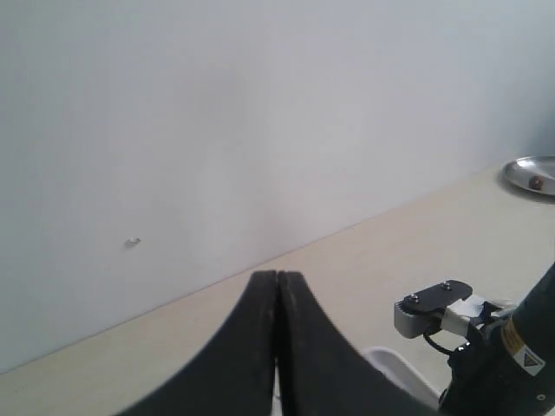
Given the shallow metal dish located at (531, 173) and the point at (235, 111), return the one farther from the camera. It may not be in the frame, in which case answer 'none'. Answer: shallow metal dish located at (531, 173)
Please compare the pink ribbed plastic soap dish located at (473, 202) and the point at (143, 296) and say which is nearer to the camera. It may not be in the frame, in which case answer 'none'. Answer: none
